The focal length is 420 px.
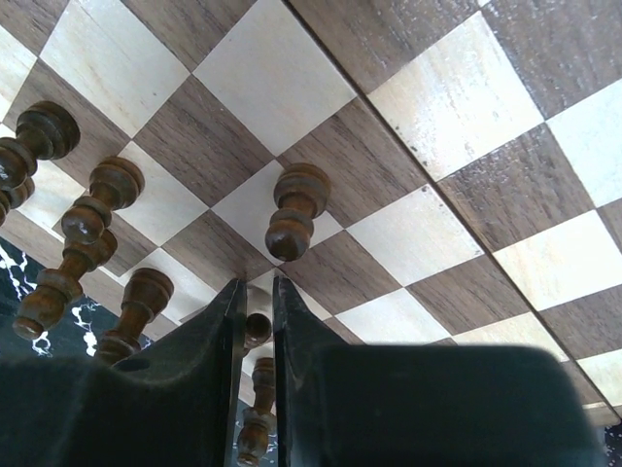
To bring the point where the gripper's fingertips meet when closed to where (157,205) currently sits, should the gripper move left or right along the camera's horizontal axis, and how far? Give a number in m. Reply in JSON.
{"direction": "left", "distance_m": 0.031}

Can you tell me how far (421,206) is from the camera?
4.73 inches

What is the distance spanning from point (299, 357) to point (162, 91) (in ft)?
0.249

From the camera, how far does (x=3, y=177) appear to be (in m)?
0.099

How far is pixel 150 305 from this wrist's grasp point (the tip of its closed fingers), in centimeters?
4.0

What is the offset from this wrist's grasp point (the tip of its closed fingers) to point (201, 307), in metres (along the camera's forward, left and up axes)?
(0.018, 0.025, -0.011)

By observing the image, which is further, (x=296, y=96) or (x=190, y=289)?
(x=190, y=289)

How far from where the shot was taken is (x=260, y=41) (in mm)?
96

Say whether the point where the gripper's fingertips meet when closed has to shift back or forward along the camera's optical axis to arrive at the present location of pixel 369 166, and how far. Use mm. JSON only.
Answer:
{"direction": "back", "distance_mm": 34}

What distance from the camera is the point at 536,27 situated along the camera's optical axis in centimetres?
8.9

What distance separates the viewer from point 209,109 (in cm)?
10.9

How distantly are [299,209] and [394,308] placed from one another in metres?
0.061

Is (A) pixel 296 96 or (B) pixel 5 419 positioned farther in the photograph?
(A) pixel 296 96

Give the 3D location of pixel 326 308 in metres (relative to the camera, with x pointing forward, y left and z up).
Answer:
(0.155, -0.005, -0.028)

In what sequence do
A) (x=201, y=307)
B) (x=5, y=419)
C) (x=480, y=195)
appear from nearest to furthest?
1. (x=5, y=419)
2. (x=480, y=195)
3. (x=201, y=307)

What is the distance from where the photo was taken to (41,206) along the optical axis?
0.463ft

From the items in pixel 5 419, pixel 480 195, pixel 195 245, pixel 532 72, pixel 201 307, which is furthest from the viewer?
pixel 201 307

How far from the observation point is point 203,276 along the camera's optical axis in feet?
0.503

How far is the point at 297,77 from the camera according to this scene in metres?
0.101

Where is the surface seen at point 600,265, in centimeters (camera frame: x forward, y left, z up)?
(12.5, -8.2, -0.9)

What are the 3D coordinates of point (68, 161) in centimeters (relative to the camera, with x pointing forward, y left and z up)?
(12.6, 7.6, 2.2)

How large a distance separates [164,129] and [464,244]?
0.301 ft

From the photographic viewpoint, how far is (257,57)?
0.099 m

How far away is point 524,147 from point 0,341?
0.317m

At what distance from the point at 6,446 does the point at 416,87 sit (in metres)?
0.097

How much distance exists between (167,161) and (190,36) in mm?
38
